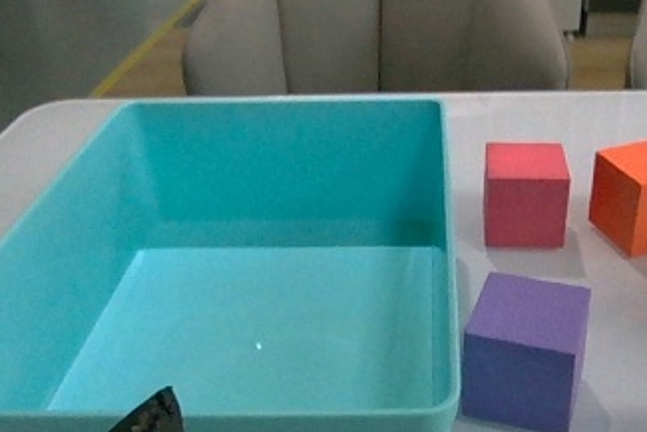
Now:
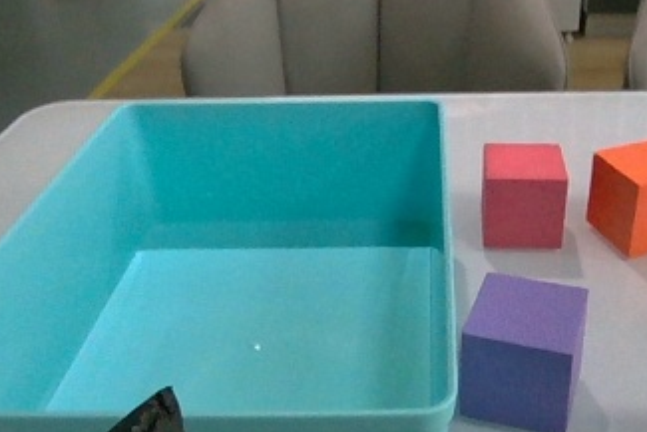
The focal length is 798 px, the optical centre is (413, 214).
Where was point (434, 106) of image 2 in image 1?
[436, 105]
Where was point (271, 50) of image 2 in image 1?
[273, 49]
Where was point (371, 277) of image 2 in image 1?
[373, 277]
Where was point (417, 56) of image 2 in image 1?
[418, 55]
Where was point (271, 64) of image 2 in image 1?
[273, 63]
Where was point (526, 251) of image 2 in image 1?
[528, 251]
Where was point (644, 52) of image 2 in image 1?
[645, 51]
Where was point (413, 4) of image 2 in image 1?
[414, 3]
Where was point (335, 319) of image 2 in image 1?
[337, 318]
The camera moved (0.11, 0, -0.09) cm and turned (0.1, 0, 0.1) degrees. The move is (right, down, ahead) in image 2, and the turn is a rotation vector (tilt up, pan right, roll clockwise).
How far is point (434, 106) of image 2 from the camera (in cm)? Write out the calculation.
In image 1: (436, 105)
Lens distortion: small
With the camera's turn undone = (436, 105) rotated by (-0.1, 0, -0.1) degrees = (436, 106)
Disparity in x = 436 - 434 = 2 px, too small to triangulate
Depth: about 55.6 cm
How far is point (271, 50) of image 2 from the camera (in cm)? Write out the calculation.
In image 1: (273, 49)
Lens distortion: small
With the camera's turn undone = (273, 49) rotated by (-0.1, 0, -0.1) degrees = (273, 51)
Disparity in x = 273 - 271 = 2 px, too small to triangulate
Depth: about 101.8 cm
